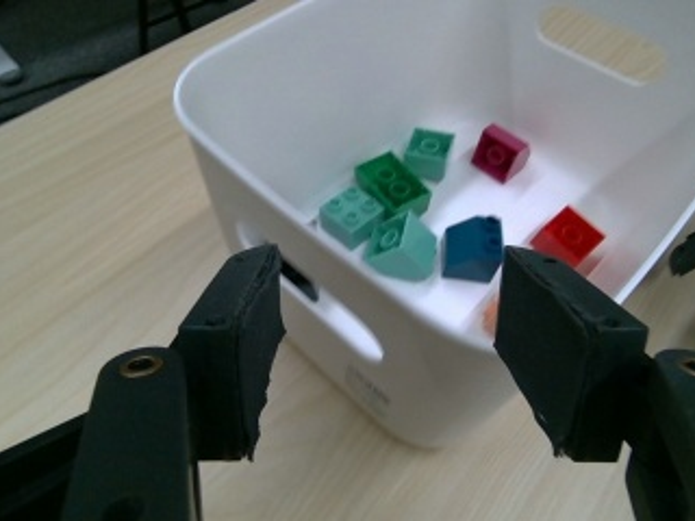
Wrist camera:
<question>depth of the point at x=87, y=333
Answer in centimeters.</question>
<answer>~28.2 cm</answer>
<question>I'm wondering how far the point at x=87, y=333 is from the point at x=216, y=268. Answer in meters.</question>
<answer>~0.084 m</answer>
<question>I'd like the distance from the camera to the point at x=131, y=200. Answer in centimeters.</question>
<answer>~34.0 cm</answer>
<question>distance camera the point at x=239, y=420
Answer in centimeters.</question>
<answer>~7.5 cm</answer>
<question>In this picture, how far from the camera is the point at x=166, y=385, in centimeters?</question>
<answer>~6.5 cm</answer>
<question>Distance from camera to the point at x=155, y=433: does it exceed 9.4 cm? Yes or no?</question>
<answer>no</answer>
